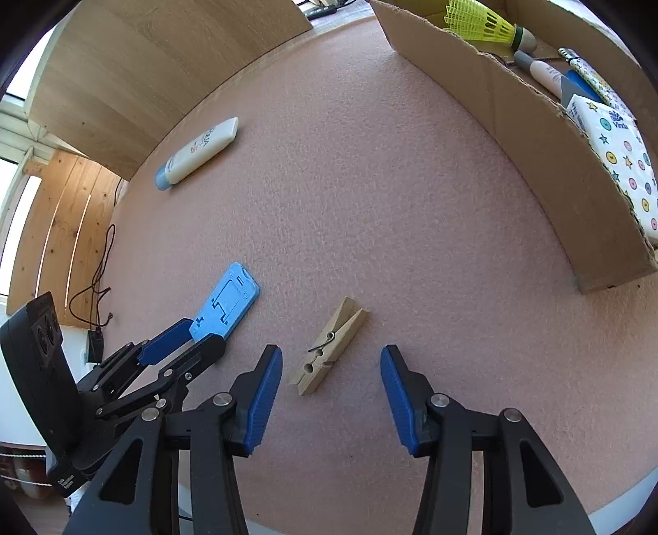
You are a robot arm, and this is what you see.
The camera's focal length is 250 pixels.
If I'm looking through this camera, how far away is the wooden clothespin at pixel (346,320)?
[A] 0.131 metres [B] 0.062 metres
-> A
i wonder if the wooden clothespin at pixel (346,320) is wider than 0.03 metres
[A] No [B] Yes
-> A
